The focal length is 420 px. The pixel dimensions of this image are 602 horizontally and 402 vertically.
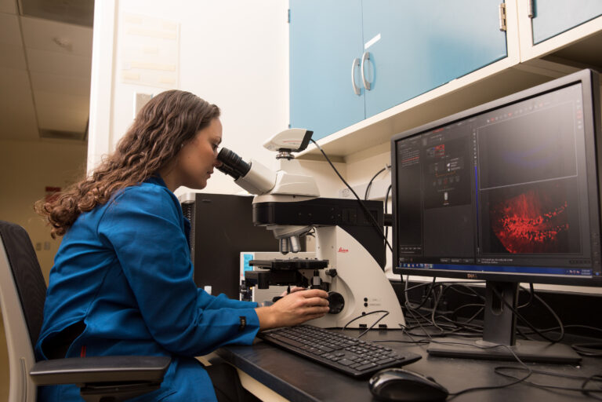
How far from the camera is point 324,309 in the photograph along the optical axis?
3.19ft

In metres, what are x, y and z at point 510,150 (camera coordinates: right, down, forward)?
(0.39, -0.09, 0.77)

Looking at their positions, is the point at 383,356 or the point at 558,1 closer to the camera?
the point at 383,356

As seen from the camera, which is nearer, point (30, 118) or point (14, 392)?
point (14, 392)

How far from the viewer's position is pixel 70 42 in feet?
10.4

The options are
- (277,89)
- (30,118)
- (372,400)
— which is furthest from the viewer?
(30,118)

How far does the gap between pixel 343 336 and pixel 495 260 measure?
0.32 metres

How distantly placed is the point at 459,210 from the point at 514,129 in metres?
0.19

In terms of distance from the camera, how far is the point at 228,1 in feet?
6.77

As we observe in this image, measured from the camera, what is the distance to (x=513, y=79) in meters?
1.08

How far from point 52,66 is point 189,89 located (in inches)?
95.2

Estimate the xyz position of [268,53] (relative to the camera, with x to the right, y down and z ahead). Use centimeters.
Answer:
(-17, -75, 214)

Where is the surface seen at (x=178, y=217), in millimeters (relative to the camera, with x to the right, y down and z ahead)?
(-275, 36, 940)

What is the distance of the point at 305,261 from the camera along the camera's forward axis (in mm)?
1025

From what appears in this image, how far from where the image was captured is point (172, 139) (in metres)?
1.03

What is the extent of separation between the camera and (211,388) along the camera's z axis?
2.51ft

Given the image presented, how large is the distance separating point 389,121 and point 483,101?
0.30m

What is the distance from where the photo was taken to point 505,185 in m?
0.77

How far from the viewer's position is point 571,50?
0.93 meters

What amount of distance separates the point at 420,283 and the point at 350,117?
654 millimetres

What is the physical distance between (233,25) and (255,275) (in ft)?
4.78

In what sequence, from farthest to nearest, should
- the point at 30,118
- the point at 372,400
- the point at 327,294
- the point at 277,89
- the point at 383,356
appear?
1. the point at 30,118
2. the point at 277,89
3. the point at 327,294
4. the point at 383,356
5. the point at 372,400
